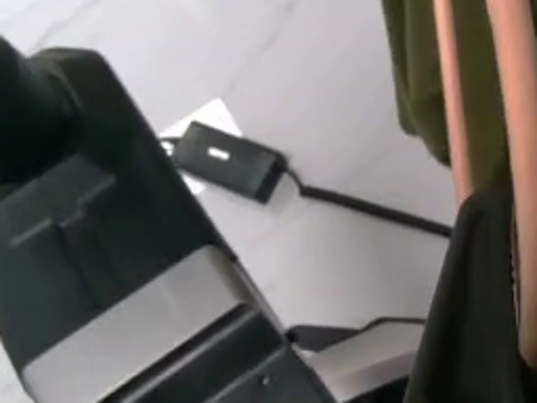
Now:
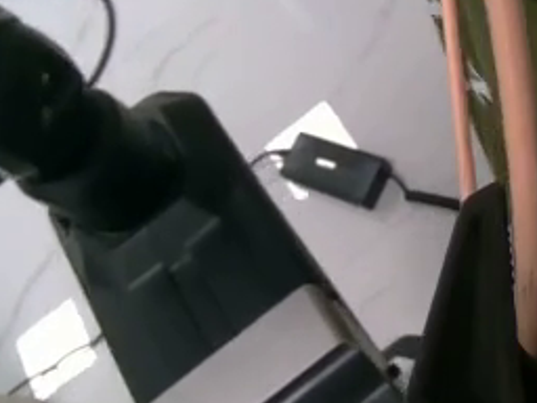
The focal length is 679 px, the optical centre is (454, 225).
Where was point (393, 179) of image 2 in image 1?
[288, 174]
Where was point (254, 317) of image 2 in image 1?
[150, 277]
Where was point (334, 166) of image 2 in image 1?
[227, 158]
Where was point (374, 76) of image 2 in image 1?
[274, 70]
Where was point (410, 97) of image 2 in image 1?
[309, 93]
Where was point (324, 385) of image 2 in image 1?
[220, 345]
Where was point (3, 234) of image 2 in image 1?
out of view
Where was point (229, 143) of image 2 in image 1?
[131, 103]
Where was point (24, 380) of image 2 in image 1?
out of view
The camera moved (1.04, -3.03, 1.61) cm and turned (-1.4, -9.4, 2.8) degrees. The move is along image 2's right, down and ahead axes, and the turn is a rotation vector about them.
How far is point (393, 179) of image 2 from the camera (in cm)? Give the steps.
Same point in image 1: (288, 174)
Lens distortion: small
Corrected for the turn = (288, 174) rotated by (1.4, 9.4, -2.8) degrees = (400, 164)
Parallax in y = 164 - 179 = -15 px
Pixels from centre = 164 - 225 = -61 px
Depth = (focal length × move down - pixels from centre × move ahead) / parallax = (679 × (-3.03) - (-61) × 1.61) / (-15) = (-2057.37 - (-98.21)) / (-15) = -1959.16 / (-15) = 130.6 cm
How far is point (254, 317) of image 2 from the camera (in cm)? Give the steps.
Same point in image 1: (150, 277)
Lens distortion: small
Corrected for the turn = (150, 277) rotated by (1.4, 9.4, -2.8) degrees = (278, 269)
Parallax in y = 269 - 317 = -48 px
Pixels from centre = 269 - 225 = 44 px
Depth = (focal length × move down - pixels from centre × move ahead) / parallax = (679 × (-3.03) - 44 × 1.61) / (-48) = (-2057.37 - 70.84) / (-48) = -2128.21 / (-48) = 44.3 cm
